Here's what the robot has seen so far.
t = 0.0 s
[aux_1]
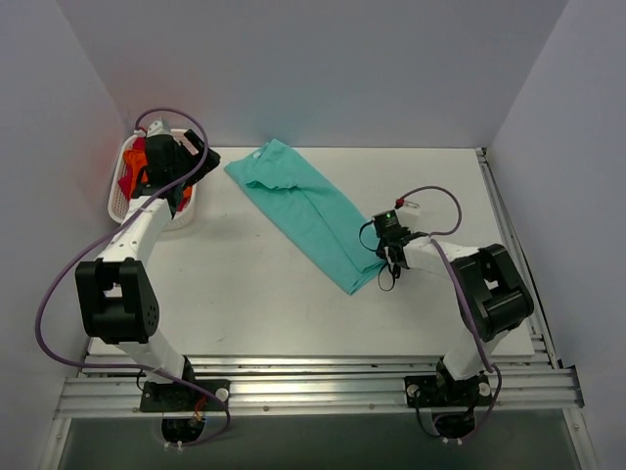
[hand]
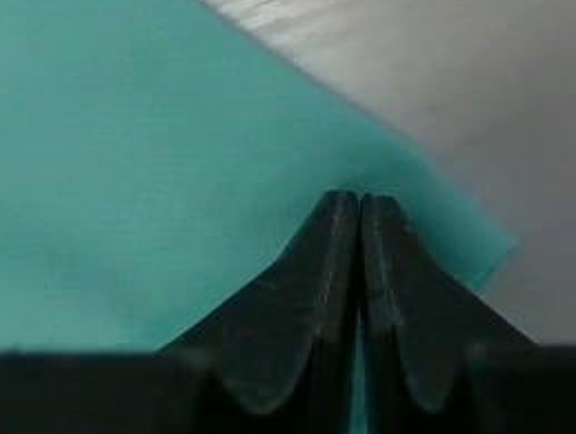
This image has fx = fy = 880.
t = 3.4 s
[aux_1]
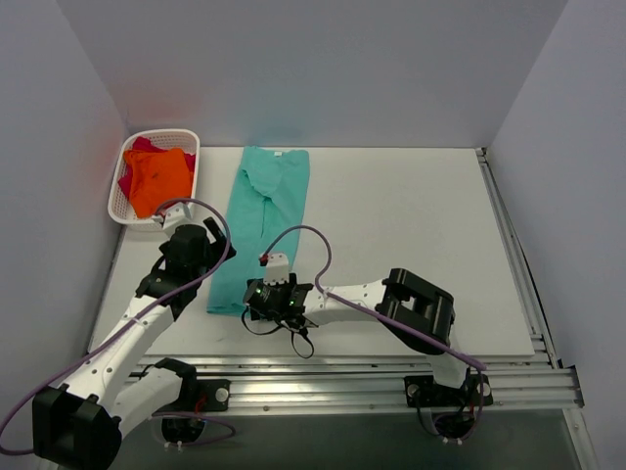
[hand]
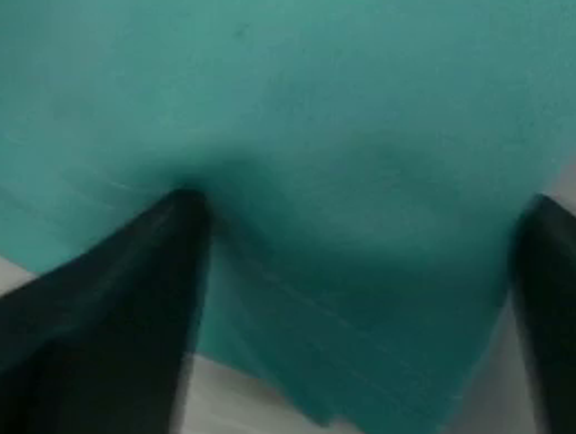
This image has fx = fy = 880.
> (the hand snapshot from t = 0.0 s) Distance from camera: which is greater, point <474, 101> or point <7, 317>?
point <7, 317>
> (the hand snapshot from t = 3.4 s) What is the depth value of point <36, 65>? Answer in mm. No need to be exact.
166
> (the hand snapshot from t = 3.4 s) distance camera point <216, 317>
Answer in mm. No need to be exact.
170
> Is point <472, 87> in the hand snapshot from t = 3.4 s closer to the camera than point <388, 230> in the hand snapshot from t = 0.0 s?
No.
